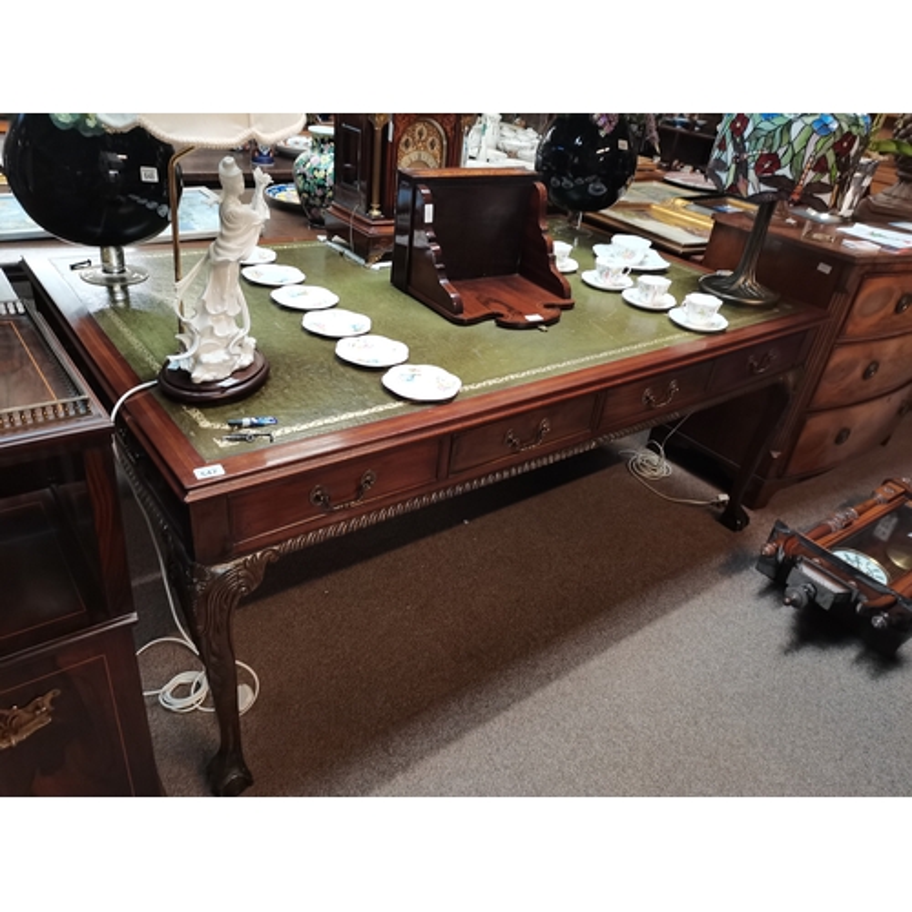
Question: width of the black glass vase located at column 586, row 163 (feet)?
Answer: approximately 1.0 ft

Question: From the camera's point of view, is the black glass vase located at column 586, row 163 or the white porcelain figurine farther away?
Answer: the black glass vase

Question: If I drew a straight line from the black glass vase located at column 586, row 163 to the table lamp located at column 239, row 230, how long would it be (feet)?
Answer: approximately 4.6 ft

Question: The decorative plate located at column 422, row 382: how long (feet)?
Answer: approximately 0.5 ft

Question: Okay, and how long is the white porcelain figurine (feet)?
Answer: approximately 1.3 ft

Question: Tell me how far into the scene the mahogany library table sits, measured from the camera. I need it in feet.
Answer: approximately 6.0 ft

